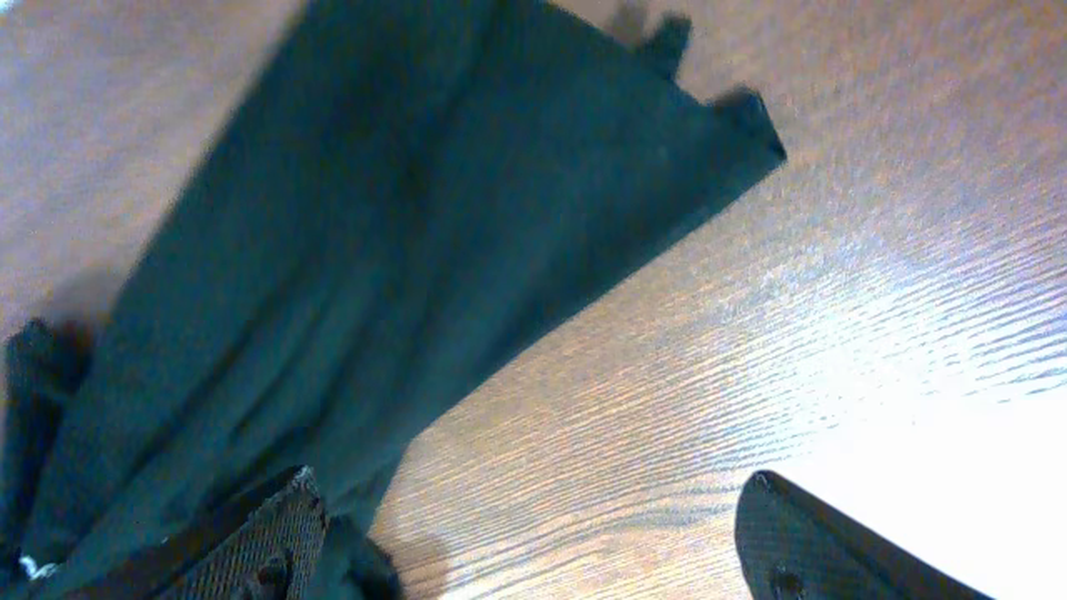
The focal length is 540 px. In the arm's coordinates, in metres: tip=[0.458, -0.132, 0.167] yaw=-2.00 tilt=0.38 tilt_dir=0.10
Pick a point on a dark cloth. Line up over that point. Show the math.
Dark cloth: at (469, 159)
Going straight down, the gripper lands at: (599, 333)
Error right in the image ~ -0.062 m
Error up in the image ~ 0.084 m
Image right, in the arm's axes = (cos(yaw), sin(yaw)) = (cos(-2.00), sin(-2.00)) = (-0.416, -0.909)
Image up, in the arm's axes = (-sin(yaw), cos(yaw)) = (0.909, -0.416)
Move = error right * image right + error up * image up = -0.062 * (-0.416, -0.909) + 0.084 * (0.909, -0.416) = (0.102, 0.021) m
Goal = tip + move = (0.458, -0.132) + (0.102, 0.021) = (0.560, -0.111) m
Distance to move = sqrt(0.102**2 + 0.021**2) = 0.104 m
Lined up before moving (within 0.02 m)? 0.104 >= 0.02, so no
